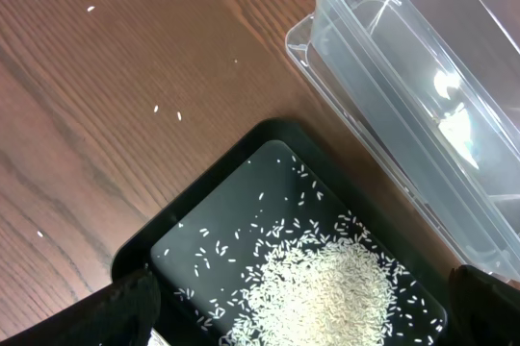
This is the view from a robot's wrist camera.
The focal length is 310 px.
To bring the fingertips to the black tray at (176, 327), the gripper must move 4 inches left, 6 inches down and 4 inches forward.
